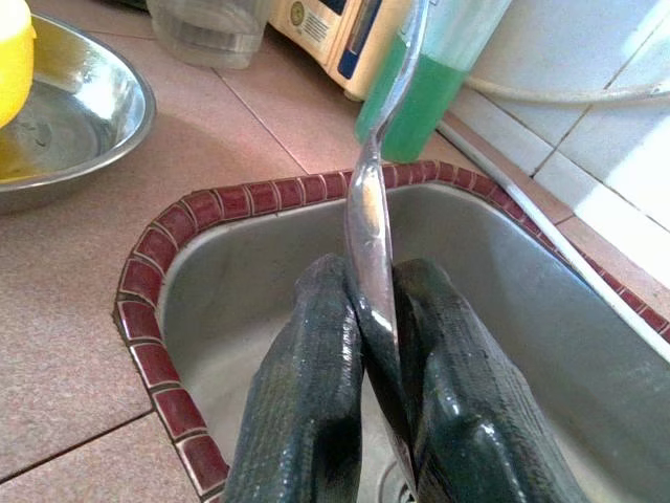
In this image, the depth of point (166, 145) is roughly 24 cm.
Seen from the camera, point (623, 355) lies at a depth of 33 cm.
Point (610, 368) sits 34 cm from the camera.
As far as I can tell, point (655, 150) is 36 cm from the camera.
The real-world distance between point (623, 355) and point (217, 159) is approximately 34 cm.
Of point (217, 159) and point (649, 463), the one farther from the camera is point (649, 463).
The 3D distance between point (166, 145) and point (610, 368) comes to 37 cm.
A string stretched from point (655, 150) to point (90, 259) would measure 43 cm.
